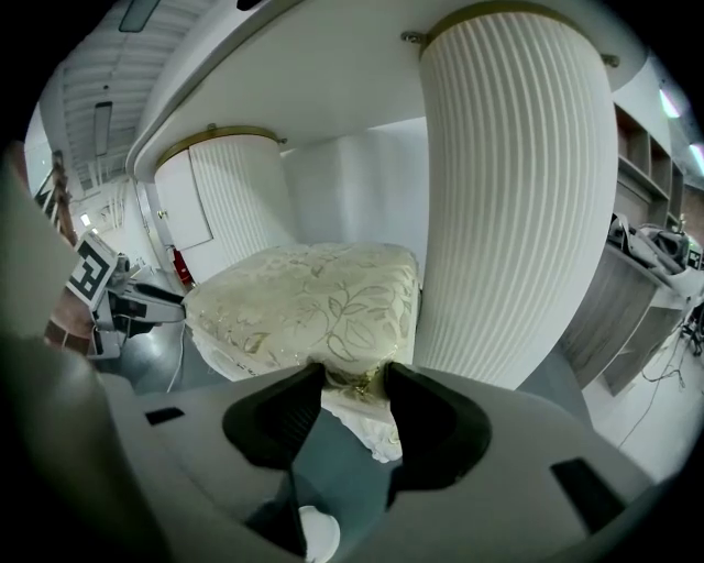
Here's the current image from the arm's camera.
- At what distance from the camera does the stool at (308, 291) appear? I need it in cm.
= 13.7
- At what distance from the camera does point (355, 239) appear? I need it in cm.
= 70.7
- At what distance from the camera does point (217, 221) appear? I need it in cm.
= 31.4
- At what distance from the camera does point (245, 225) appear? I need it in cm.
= 35.6
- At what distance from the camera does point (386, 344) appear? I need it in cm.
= 10.7
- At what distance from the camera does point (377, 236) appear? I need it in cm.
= 67.7
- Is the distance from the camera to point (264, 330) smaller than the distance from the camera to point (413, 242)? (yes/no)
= Yes.
